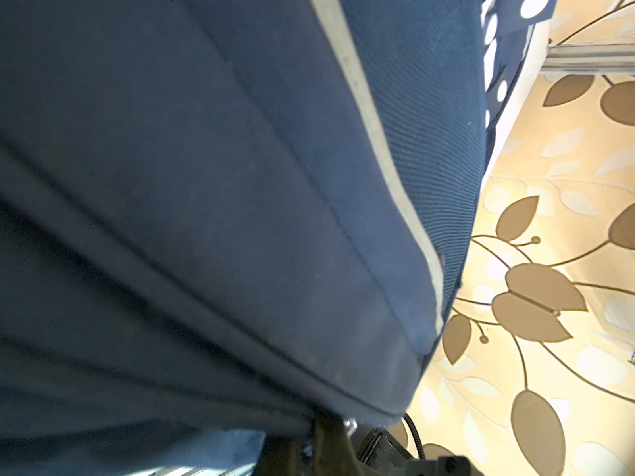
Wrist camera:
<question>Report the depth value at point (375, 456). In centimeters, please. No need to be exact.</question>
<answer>40 cm</answer>
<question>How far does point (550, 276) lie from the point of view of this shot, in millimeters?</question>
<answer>566 mm</answer>
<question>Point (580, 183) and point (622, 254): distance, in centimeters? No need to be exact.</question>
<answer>15 cm</answer>
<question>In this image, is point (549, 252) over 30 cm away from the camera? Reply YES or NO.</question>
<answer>YES</answer>
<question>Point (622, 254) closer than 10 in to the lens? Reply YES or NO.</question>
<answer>NO</answer>
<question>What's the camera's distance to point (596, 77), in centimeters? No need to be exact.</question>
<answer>57 cm</answer>
